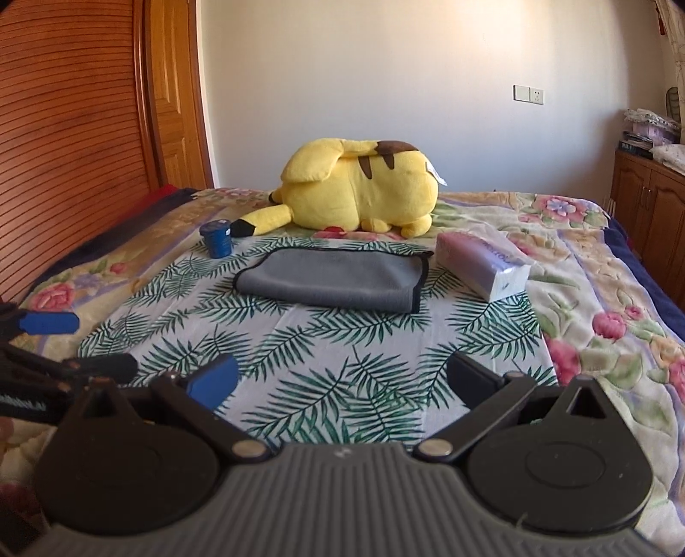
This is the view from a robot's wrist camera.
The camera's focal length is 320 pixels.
Between point (323, 268) and point (108, 233), which is further from where the shot was taken?

Between point (108, 233) and point (323, 268), the one lying at greater depth is point (108, 233).

How far back from the lens is point (357, 376)?

Point (357, 376) appears at a camera distance of 343 mm.

Point (469, 162) is how far from the camera?

The distance between the lens and point (469, 162) is 1539 mm.

Where along the depth axis is point (411, 28), counting from the camera?

Point (411, 28) appears at a camera distance of 1236 mm.

Distance from camera: which is greater, point (492, 209) or point (318, 489)?

Of the two, point (492, 209) and point (318, 489), the farther is point (492, 209).

So how far is point (492, 209) from point (318, 489)?

The actual distance between point (492, 209) and point (318, 489) is close to 939 mm.

Find the real distance, not the image one, between point (411, 28) and point (108, 233).

Point (411, 28) and point (108, 233) are 1647 mm apart.

What's the straight distance from point (469, 162) over to point (323, 268)?

From point (469, 162) to point (323, 268) it is 1373 mm.

